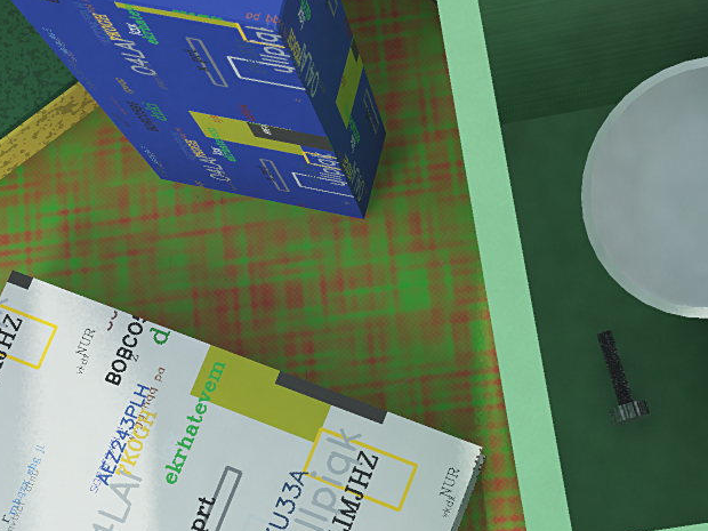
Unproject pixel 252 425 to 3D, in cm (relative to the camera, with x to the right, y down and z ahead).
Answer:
(-3.7, 5.9, 53.1)

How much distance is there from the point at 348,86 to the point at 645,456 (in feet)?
0.57

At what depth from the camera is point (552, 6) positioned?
0.47m

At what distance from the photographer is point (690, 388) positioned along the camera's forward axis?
0.53 metres

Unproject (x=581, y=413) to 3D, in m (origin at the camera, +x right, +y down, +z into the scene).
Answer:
(0.085, 0.055, 0.535)

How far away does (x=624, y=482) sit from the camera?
527 millimetres

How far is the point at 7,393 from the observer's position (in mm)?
547

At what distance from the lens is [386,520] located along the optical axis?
515 mm

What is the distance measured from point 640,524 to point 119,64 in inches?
9.72

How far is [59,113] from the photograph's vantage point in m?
0.58

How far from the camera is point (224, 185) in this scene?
572 millimetres

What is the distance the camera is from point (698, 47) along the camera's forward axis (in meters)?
0.52

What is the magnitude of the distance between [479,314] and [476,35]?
6.88 inches

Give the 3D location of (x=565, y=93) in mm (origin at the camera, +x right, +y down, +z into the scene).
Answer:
(80, -66, 547)

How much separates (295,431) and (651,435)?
0.13 m

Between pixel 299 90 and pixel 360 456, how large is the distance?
0.484 ft

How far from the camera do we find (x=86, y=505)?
1.744ft

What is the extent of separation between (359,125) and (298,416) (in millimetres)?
109
